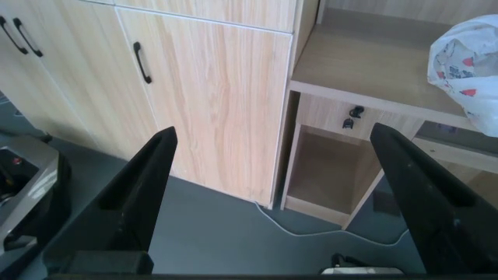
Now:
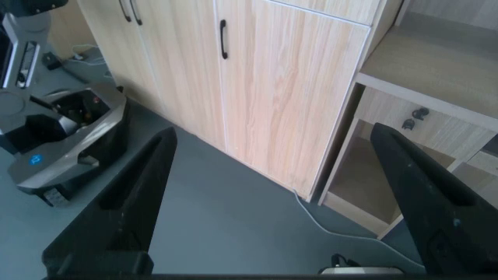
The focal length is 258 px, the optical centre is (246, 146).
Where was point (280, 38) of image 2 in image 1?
[203, 55]
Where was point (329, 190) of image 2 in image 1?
[288, 194]
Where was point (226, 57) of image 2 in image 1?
[149, 81]
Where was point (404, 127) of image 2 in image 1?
[344, 126]
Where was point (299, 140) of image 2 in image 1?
[248, 153]
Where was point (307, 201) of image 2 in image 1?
[269, 208]
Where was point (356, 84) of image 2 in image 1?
[291, 92]
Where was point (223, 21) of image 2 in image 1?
[137, 44]
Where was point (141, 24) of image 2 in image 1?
[41, 55]
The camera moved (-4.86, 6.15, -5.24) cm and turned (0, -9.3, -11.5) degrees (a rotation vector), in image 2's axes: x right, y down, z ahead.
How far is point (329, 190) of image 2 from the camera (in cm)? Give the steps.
Same point in image 1: (288, 194)
Lens distortion: small
With the camera's turn undone = (288, 194) rotated by (0, 9.3, 11.5) degrees = (321, 208)
Parallax in y = 208 - 190 = 18 px
Pixels from centre = 208 - 146 = 62 px
Depth = (focal length · move down - pixels from centre · move ahead) / parallax = (258 · 6.15 - 62 · (-5.24)) / 18 = (1586.7 - (-324.88)) / 18 = 1911.58 / 18 = 106.2 cm
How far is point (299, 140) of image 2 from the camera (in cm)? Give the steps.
Same point in image 1: (248, 153)
Lens distortion: small
With the camera's turn undone = (248, 153) rotated by (0, 9.3, 11.5) degrees = (289, 158)
Parallax in y = 158 - 140 = 18 px
Pixels from centre = 158 - 146 = 12 px
Depth = (focal length · move down - pixels from centre · move ahead) / parallax = (258 · 6.15 - 12 · (-5.24)) / 18 = (1586.7 - (-62.88)) / 18 = 1649.58 / 18 = 91.6 cm
